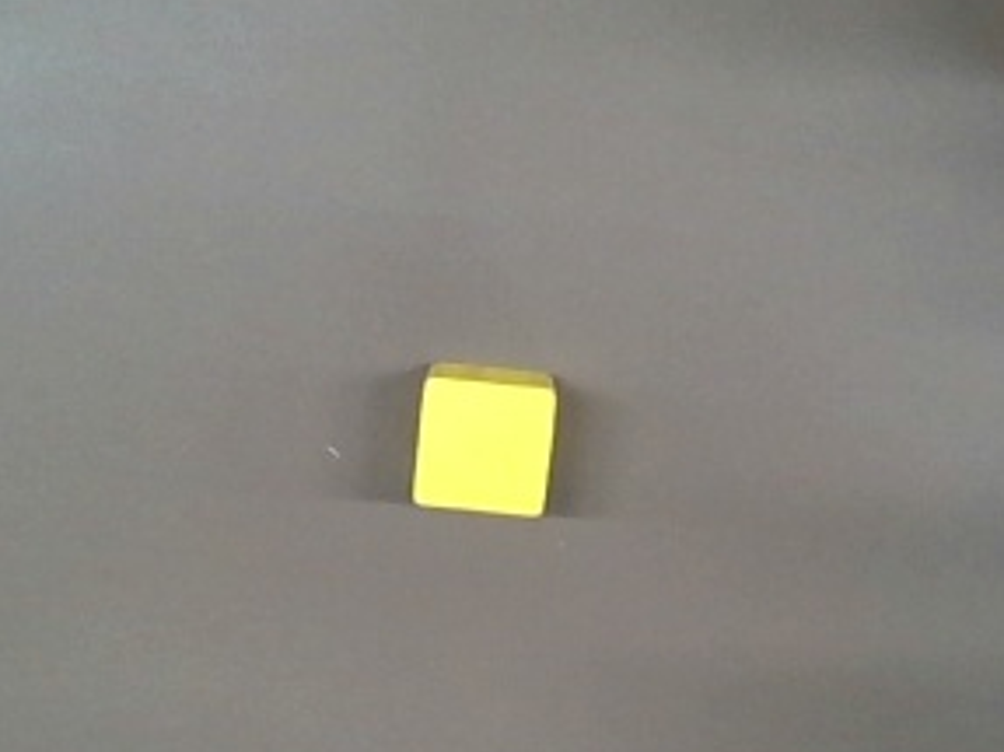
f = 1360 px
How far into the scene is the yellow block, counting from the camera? 50.2 cm
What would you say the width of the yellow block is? 4.8 cm
